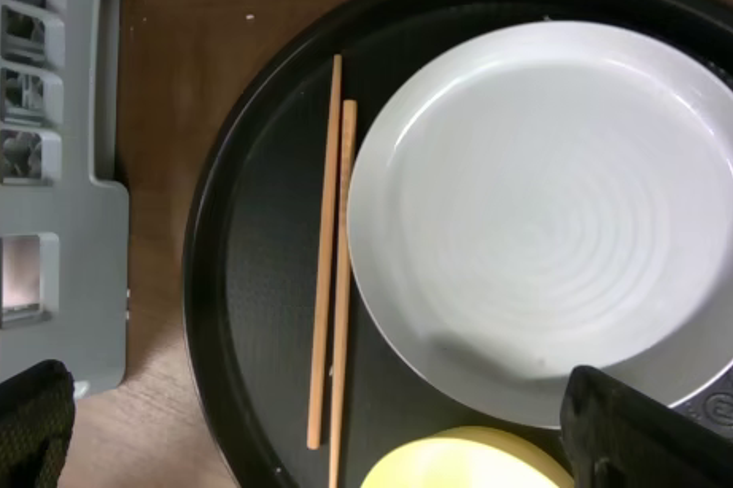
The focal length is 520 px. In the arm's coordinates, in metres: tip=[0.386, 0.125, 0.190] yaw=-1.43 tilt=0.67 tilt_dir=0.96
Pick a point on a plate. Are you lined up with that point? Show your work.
Plate: pixel (568, 218)
Where the gripper would land if it went straight down: (506, 272)
Gap right in the picture ~ 0.028 m
Gap up in the picture ~ 0.028 m
Picture right, in the arm's axes = (cos(yaw), sin(yaw)) = (cos(-1.43), sin(-1.43)) = (0.140, -0.990)
Picture up, in the arm's axes = (-sin(yaw), cos(yaw)) = (0.990, 0.140)
Move = gap right * picture right + gap up * picture up = 0.028 * (0.140, -0.990) + 0.028 * (0.990, 0.140) = (0.032, -0.024) m
Goal = tip + move = (0.386, 0.125) + (0.032, -0.024) = (0.418, 0.101) m
Distance to move = sqrt(0.032**2 + (-0.024)**2) = 0.040 m
Lined up (within 0.02 m)? 0.040 >= 0.02, so no
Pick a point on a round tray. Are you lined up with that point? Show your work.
Round tray: pixel (253, 218)
Where the gripper would land if it went straight down: (506, 272)
Gap right in the picture ~ -0.163 m
Gap up in the picture ~ 0.024 m
Picture right, in the arm's axes = (cos(yaw), sin(yaw)) = (cos(-1.43), sin(-1.43)) = (0.140, -0.990)
Picture up, in the arm's axes = (-sin(yaw), cos(yaw)) = (0.990, 0.140)
Move = gap right * picture right + gap up * picture up = -0.163 * (0.140, -0.990) + 0.024 * (0.990, 0.140) = (0.001, 0.165) m
Goal = tip + move = (0.386, 0.125) + (0.001, 0.165) = (0.387, 0.290) m
Distance to move = sqrt(0.001**2 + 0.165**2) = 0.165 m
Lined up (within 0.02 m)? 0.165 >= 0.02, so no
